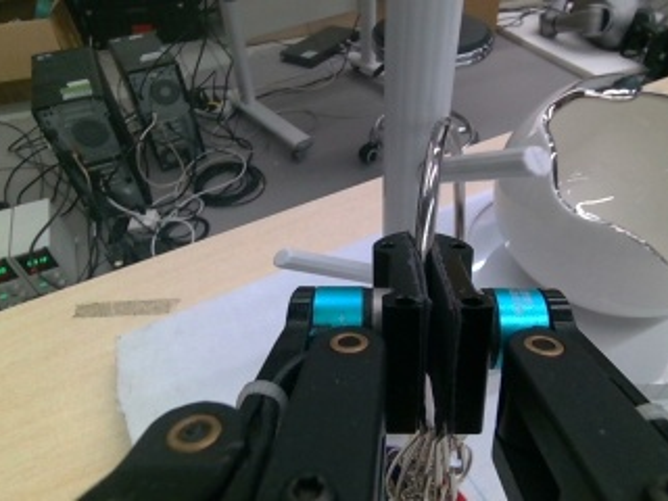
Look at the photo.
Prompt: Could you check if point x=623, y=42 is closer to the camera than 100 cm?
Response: no

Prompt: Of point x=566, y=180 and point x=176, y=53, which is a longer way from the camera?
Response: point x=176, y=53

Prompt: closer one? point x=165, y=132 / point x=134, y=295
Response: point x=134, y=295

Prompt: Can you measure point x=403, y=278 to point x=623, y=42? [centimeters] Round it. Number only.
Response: 255

